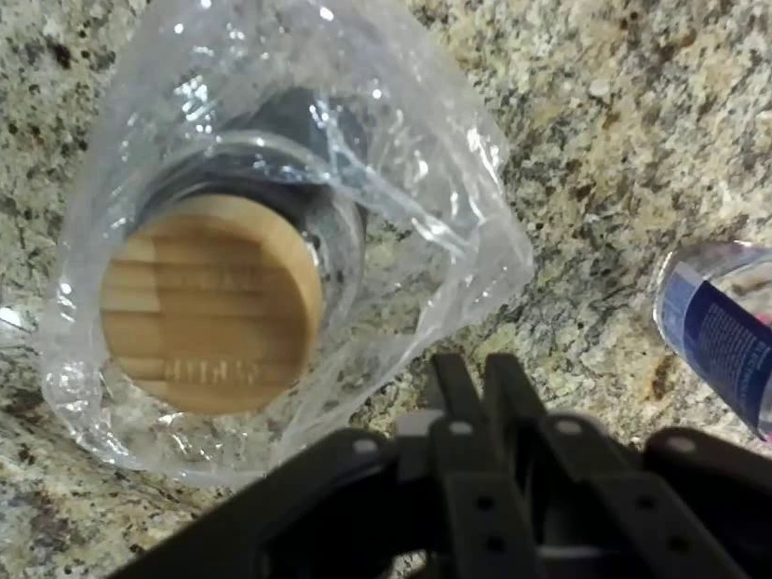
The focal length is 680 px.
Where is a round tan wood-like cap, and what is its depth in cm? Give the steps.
Position in the image: (213, 291)
Opposite edges: (101, 304), (321, 304)
Size in pixels = 321 - 101 = 220 px
Physical size: about 4.9 cm
Depth = focal length * physical size / size in pixels = 680 * 4.9 / 220 = 15.1 cm
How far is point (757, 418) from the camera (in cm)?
28.3
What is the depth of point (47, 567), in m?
0.33
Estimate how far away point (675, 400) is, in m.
0.41
